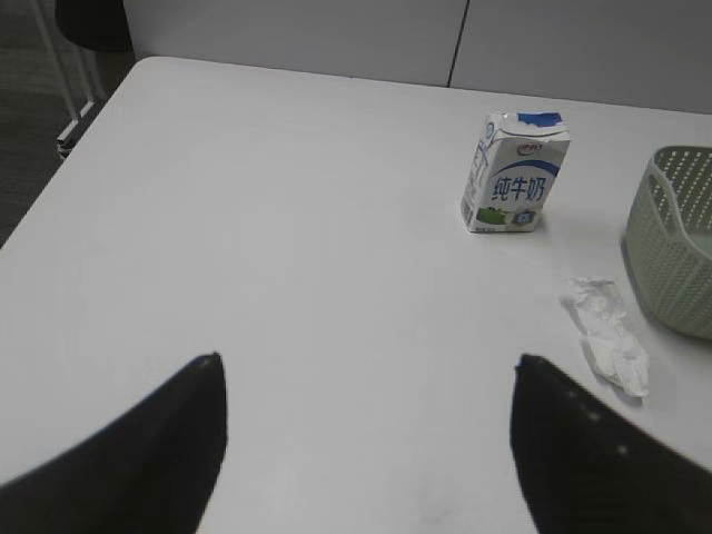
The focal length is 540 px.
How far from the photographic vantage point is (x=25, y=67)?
189.7 cm

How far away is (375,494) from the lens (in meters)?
0.347

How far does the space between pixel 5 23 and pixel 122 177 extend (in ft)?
6.830

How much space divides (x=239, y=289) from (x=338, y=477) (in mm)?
173

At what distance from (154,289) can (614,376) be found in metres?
0.363

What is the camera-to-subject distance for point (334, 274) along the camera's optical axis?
47.1 cm

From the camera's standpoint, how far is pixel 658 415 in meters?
0.403

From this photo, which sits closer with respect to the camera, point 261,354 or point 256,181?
point 261,354

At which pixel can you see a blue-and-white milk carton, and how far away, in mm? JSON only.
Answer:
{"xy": [513, 174], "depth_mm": 473}

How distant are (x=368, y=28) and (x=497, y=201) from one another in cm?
30.6

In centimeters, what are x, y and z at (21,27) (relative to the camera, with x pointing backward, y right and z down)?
(-208.7, -128.2, -84.9)

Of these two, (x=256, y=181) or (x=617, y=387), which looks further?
(x=256, y=181)

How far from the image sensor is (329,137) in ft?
2.007

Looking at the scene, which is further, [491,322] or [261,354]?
[491,322]

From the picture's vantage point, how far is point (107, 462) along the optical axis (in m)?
0.077

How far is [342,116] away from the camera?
64.4 cm

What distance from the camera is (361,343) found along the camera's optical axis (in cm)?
42.5

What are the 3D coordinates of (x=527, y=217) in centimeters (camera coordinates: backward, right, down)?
(-51.2, 15.7, -3.1)
